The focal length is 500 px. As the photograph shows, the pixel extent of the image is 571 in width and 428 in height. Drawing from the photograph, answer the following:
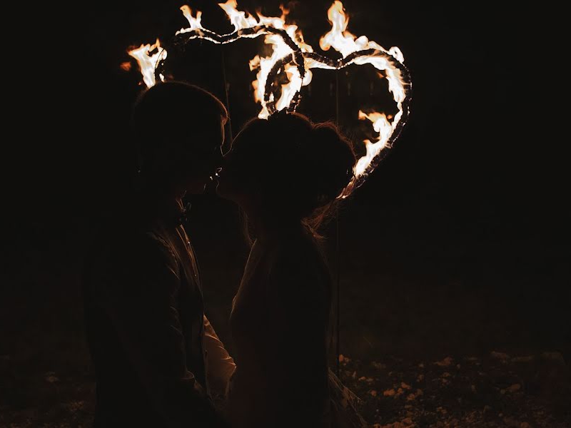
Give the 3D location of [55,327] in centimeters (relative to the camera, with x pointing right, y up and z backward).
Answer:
(-328, -162, -720)

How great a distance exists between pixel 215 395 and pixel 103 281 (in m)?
1.55

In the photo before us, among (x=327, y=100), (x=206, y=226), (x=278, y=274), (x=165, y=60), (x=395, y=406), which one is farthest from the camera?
(x=327, y=100)

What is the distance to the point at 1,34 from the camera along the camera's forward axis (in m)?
14.4

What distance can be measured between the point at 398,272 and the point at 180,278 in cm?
778

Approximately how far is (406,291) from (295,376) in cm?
651

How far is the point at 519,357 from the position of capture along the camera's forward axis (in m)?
6.01

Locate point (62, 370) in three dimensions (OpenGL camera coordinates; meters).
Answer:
(-2.64, -1.85, -5.98)

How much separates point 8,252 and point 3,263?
35.0 inches

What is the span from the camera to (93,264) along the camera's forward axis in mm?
1859

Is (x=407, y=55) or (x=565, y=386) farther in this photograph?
(x=407, y=55)

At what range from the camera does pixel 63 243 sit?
11.8m

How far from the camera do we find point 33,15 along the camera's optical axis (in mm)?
14188

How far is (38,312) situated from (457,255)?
7.76 m

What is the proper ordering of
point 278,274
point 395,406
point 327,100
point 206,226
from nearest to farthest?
point 278,274
point 395,406
point 206,226
point 327,100

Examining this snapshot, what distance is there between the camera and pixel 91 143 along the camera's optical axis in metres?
16.0

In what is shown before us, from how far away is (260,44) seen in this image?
3.66 metres

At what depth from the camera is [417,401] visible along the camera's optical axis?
5163 millimetres

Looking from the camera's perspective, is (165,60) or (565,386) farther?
(565,386)

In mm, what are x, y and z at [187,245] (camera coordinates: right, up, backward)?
(-433, -137, -2225)

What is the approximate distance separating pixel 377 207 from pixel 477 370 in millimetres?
8561

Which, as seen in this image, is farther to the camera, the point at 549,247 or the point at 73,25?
the point at 73,25

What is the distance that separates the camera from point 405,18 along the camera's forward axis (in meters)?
14.1
